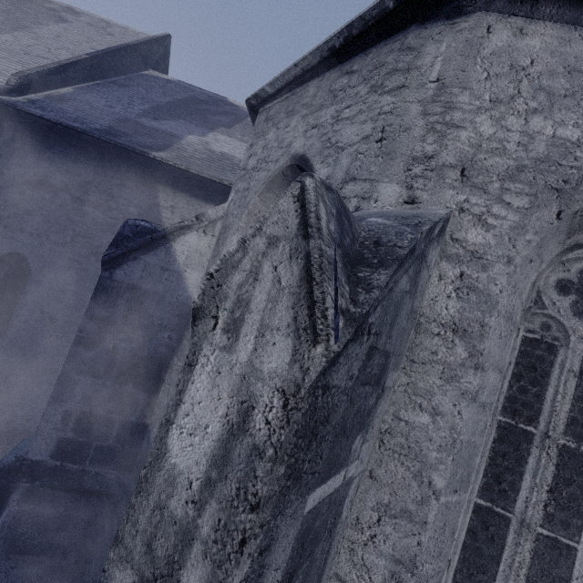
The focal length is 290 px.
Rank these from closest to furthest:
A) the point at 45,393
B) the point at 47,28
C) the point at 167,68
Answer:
1. the point at 45,393
2. the point at 47,28
3. the point at 167,68

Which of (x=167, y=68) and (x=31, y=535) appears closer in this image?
(x=31, y=535)

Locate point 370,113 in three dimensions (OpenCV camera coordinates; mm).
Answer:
(654, -1478, 2420)

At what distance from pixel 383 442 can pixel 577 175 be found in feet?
7.08

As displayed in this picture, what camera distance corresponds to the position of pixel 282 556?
1.05m

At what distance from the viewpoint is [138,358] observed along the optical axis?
356cm

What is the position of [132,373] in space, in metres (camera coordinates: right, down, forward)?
(-1.94, 0.99, 3.55)

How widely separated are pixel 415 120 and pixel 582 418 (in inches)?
93.3

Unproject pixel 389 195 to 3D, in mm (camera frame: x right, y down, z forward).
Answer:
(711, -698, 2117)

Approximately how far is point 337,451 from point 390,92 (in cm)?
259

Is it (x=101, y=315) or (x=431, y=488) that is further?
(x=101, y=315)

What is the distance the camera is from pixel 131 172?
691 centimetres

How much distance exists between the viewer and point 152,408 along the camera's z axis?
3617 millimetres

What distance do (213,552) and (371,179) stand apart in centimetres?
226

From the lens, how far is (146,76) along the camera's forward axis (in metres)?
10.4

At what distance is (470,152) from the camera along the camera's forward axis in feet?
6.64

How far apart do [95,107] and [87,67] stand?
2.05 m

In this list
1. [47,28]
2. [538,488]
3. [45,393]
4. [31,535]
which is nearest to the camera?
[538,488]

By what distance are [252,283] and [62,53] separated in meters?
12.1

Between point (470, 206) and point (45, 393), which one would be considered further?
point (45, 393)

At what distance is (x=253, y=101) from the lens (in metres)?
4.07

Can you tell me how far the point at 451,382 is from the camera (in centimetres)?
184

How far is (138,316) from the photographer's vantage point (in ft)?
11.7
